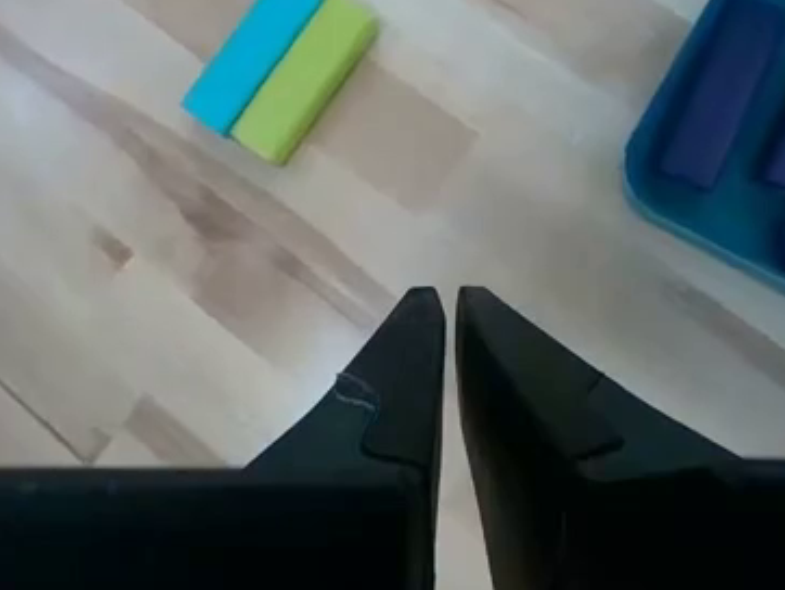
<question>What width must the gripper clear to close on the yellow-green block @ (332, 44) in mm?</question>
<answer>26 millimetres</answer>
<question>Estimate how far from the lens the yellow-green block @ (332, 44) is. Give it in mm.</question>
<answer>298 millimetres</answer>
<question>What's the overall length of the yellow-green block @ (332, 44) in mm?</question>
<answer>76 millimetres</answer>
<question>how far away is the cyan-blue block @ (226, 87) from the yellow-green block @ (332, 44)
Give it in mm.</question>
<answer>50 millimetres</answer>
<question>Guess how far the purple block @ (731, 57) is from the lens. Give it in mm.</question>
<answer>272 millimetres</answer>
